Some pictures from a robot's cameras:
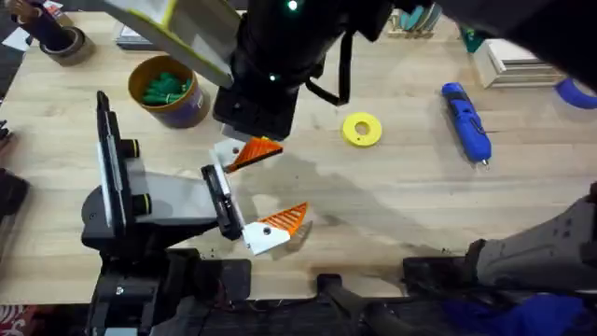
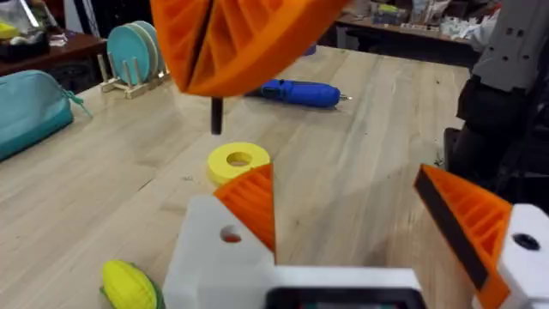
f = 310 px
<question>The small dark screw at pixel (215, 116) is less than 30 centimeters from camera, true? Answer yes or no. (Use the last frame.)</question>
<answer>Yes.</answer>
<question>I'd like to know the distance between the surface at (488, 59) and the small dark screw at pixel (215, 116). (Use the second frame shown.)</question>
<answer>Around 36.5 centimeters.</answer>
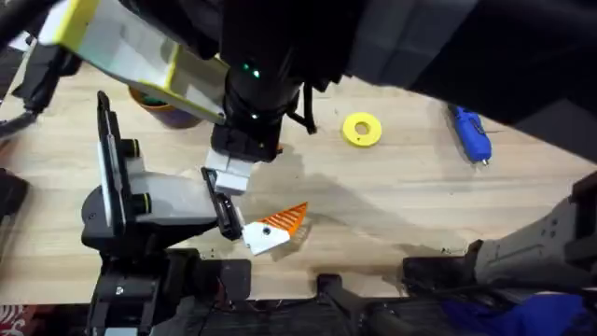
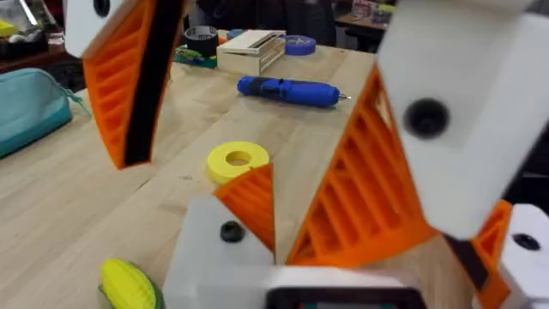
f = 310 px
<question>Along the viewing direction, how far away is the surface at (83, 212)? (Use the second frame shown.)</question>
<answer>Around 38.5 centimeters.</answer>
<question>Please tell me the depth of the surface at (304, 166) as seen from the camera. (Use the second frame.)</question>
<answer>Around 47.1 centimeters.</answer>
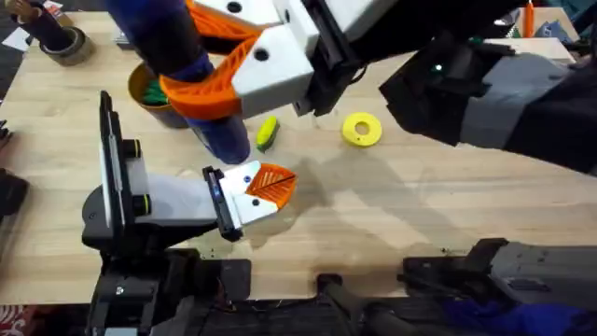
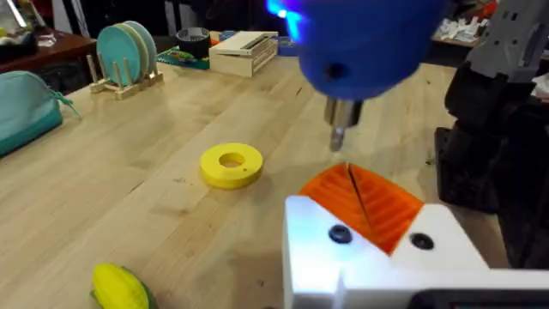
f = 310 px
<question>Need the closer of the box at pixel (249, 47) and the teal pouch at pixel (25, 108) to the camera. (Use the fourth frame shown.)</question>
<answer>The teal pouch.</answer>
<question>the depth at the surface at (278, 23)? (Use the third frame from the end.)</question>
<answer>Around 187.1 centimeters.</answer>
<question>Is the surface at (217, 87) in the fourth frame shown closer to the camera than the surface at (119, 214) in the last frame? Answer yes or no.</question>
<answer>No.</answer>
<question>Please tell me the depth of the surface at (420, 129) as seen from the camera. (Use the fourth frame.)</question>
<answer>Around 10.2 centimeters.</answer>
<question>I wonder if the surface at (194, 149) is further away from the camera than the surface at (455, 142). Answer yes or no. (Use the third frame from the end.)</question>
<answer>Yes.</answer>
